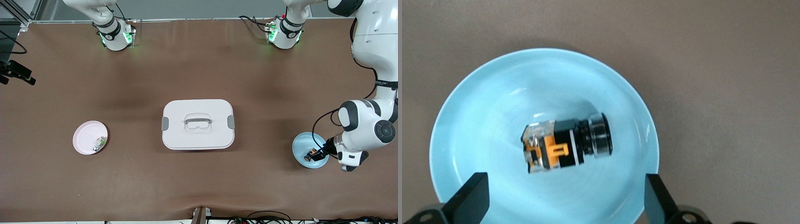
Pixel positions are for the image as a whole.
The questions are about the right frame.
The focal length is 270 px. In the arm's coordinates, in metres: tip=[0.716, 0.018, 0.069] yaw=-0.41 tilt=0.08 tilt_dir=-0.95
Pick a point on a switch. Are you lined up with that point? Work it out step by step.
Switch: pixel (566, 146)
Where the gripper would land: (566, 164)
Gap right in the image ≈ 0.000 m
Gap up in the image ≈ 0.014 m
Image right, in the arm's axes = (cos(yaw), sin(yaw)) = (cos(-0.41), sin(-0.41)) = (0.917, -0.399)
Image up, in the arm's axes = (-sin(yaw), cos(yaw)) = (0.399, 0.917)
Move = gap right * image right + gap up * image up = 0.000 * (0.917, -0.399) + 0.014 * (0.399, 0.917) = (0.006, 0.013) m
Target = tip + move = (0.716, 0.018) + (0.006, 0.013) = (0.722, 0.031) m
Distance to move = sqrt(0.006^2 + 0.013^2) = 0.014 m
Lined up (within 0.02 m)? 0.014 < 0.02, so yes
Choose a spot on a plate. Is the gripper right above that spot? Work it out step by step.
Plate: pixel (492, 112)
Where the gripper would land: (566, 164)
Gap right in the image ≈ -0.060 m
Gap up in the image ≈ 0.036 m
Image right, in the arm's axes = (cos(yaw), sin(yaw)) = (cos(-0.41), sin(-0.41)) = (0.917, -0.399)
Image up, in the arm's axes = (-sin(yaw), cos(yaw)) = (0.399, 0.917)
Move = gap right * image right + gap up * image up = -0.060 * (0.917, -0.399) + 0.036 * (0.399, 0.917) = (-0.041, 0.057) m
Target = tip + move = (0.716, 0.018) + (-0.041, 0.057) = (0.675, 0.075) m
Distance to move = sqrt((-0.041)^2 + 0.057^2) = 0.070 m
Lined up (within 0.02 m)? 0.070 >= 0.02, so no
